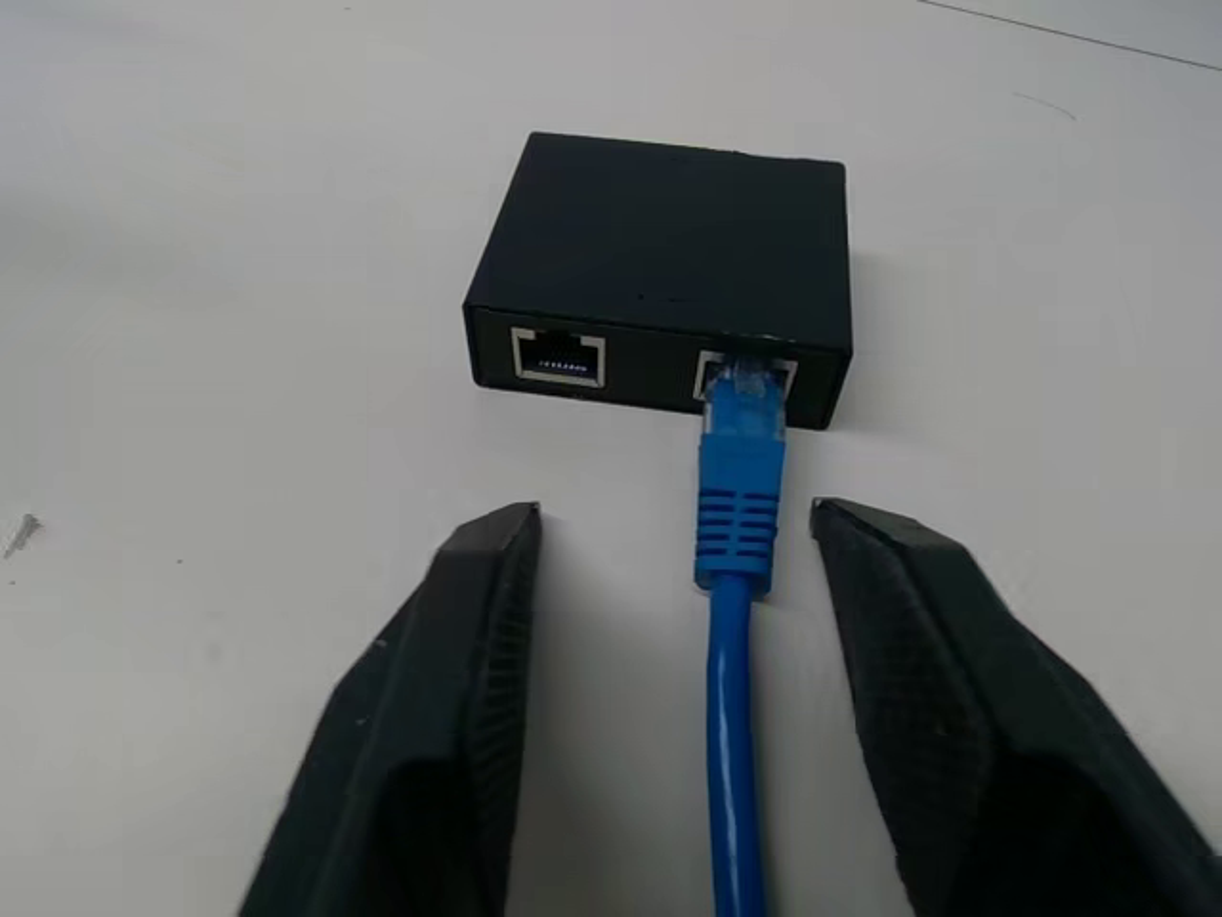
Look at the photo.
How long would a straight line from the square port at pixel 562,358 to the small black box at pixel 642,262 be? 0.7 in
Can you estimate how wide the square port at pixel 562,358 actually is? 0.6 in wide.
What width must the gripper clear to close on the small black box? Something like 2.2 in.
